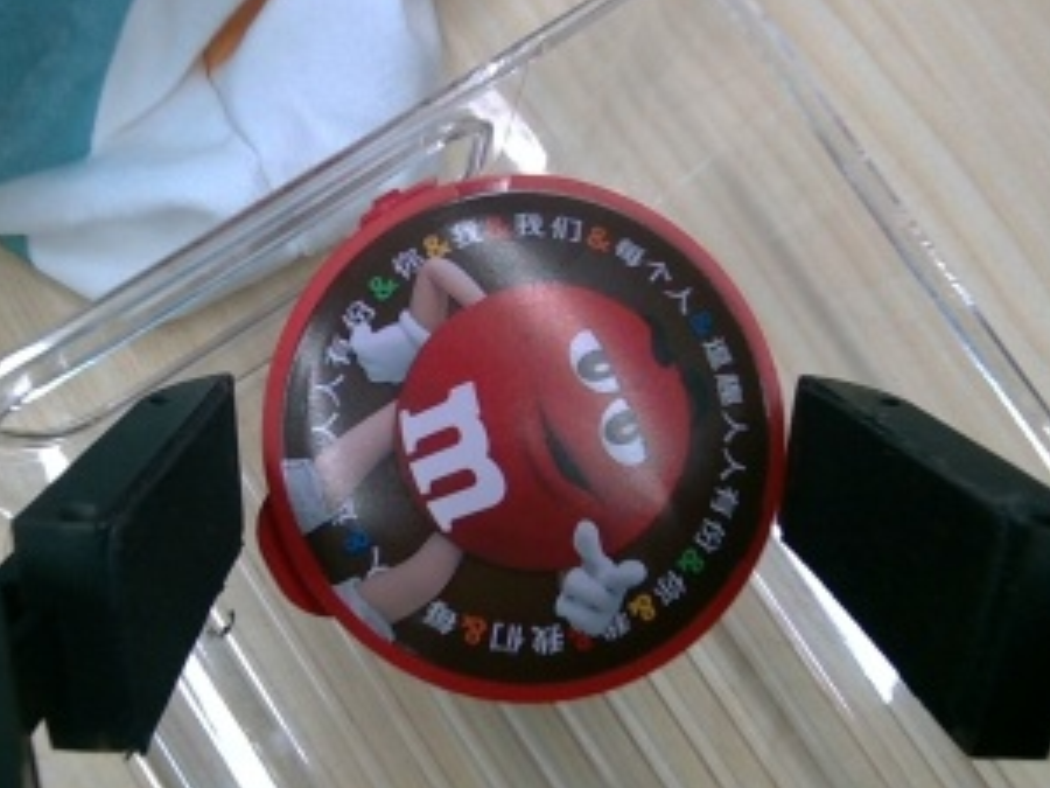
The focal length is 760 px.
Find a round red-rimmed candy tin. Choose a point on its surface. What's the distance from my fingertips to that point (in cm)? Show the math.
Where the fingertips would meet: pixel (503, 415), depth ≈ 11.2 cm
Round red-rimmed candy tin: pixel (523, 415), depth ≈ 8.2 cm
Ahead = object depth - fingertip depth = 8.2 - 11.2 = -3.0 cm
Right of the fingertips ≈ 0.0 cm
Down from the fingertips ≈ -0.2 cm
Straight-line distance = √(ahead² + right² + down²) = √((-3.0)² + 0.0² + (-0.2)²) = 3.0 cm
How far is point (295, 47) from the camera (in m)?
0.153
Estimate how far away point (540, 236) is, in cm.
8.4
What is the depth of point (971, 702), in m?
0.067
